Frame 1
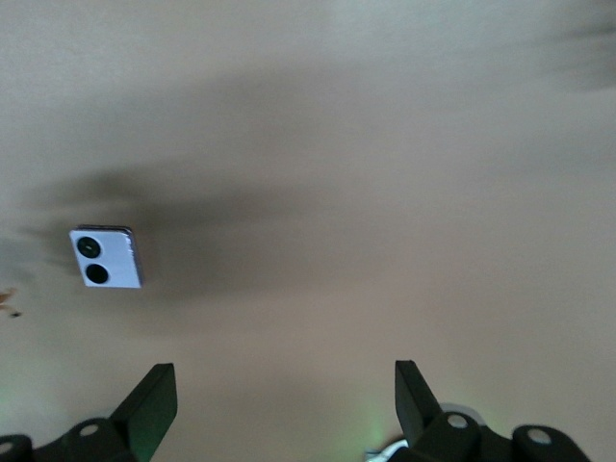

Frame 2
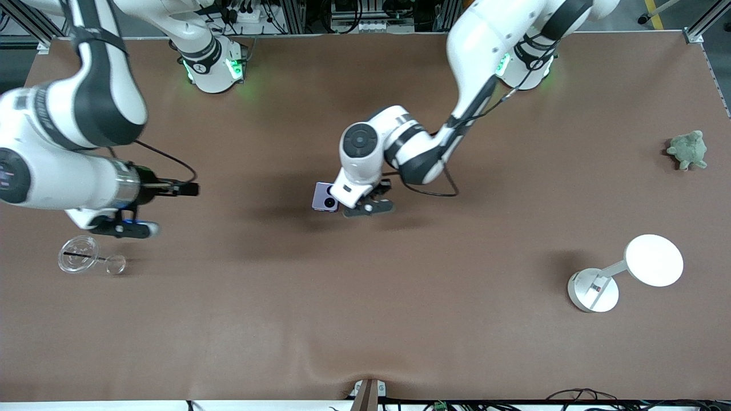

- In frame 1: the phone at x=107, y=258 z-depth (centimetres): 47.5
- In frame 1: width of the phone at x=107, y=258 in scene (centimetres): 8.0
